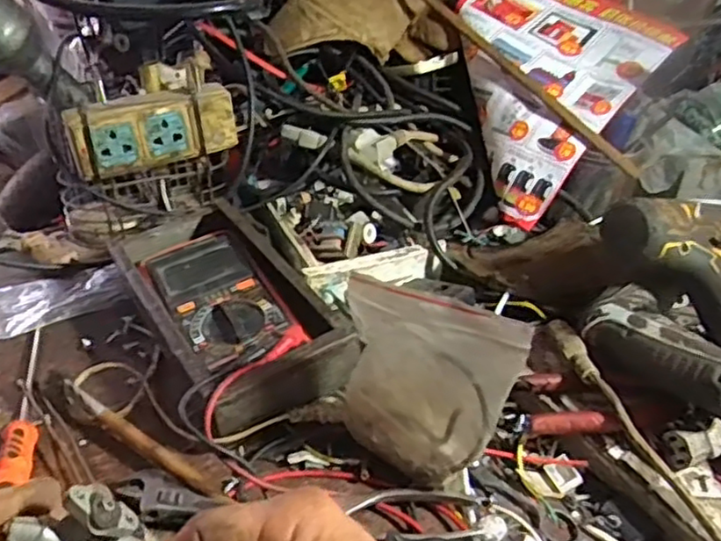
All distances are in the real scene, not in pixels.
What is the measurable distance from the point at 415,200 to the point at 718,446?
1.063ft

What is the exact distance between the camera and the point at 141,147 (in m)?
0.568

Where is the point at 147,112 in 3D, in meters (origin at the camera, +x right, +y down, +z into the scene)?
(-0.174, -0.129, 0.560)

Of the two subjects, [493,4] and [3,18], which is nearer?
[3,18]

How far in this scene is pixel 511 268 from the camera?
22.01 inches

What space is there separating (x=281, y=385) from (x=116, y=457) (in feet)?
0.399

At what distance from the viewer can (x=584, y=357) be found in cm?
46.4

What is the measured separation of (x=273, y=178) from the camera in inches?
26.67

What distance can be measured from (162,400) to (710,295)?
377 millimetres

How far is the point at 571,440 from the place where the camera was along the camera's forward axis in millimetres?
455

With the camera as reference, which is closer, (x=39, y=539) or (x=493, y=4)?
(x=39, y=539)

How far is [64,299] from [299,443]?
240 mm

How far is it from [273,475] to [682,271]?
30.4 centimetres

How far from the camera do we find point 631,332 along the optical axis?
1.481 feet

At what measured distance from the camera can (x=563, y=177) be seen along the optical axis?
1.990ft

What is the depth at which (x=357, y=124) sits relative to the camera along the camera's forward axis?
0.647 metres

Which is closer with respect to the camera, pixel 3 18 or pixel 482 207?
pixel 3 18

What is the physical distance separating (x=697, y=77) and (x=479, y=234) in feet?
1.466

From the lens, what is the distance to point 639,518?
1.381 ft

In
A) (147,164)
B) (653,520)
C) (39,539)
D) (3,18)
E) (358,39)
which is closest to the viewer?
(39,539)

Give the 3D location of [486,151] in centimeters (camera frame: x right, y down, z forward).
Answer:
(12.2, -11.5, 66.4)

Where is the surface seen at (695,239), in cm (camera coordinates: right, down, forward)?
(23.4, -2.2, 48.0)

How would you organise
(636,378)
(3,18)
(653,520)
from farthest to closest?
(3,18) > (636,378) > (653,520)
